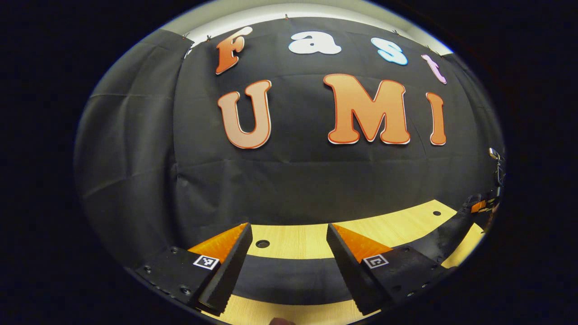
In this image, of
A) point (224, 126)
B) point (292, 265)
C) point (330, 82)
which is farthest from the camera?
point (224, 126)

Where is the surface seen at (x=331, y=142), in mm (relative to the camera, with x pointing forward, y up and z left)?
(574, 109, -176)

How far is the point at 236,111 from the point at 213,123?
157 mm

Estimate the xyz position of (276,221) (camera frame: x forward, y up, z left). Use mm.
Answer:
(712, -338, 67)

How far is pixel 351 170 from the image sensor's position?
0.58 metres

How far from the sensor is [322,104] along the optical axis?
0.55 meters

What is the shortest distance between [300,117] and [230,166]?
448 millimetres

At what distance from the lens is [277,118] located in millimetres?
598

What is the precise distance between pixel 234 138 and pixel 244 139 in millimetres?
56

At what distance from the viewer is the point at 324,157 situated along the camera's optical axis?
1.950 feet

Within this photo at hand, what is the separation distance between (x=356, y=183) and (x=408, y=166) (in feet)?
0.97

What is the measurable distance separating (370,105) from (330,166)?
35.9 cm

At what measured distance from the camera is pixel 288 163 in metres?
0.63

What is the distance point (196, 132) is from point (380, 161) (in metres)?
0.93

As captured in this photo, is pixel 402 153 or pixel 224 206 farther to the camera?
pixel 224 206

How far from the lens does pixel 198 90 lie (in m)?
0.62

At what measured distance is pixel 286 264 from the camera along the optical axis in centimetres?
39.8

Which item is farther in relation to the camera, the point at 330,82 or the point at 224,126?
the point at 224,126

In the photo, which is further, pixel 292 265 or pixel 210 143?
pixel 210 143

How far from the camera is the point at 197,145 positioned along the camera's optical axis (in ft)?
2.16

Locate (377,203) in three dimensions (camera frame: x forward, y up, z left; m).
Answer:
(0.597, -0.212, -0.438)

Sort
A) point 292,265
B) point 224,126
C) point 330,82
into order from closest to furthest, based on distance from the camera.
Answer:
1. point 292,265
2. point 330,82
3. point 224,126

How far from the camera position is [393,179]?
1.816 feet
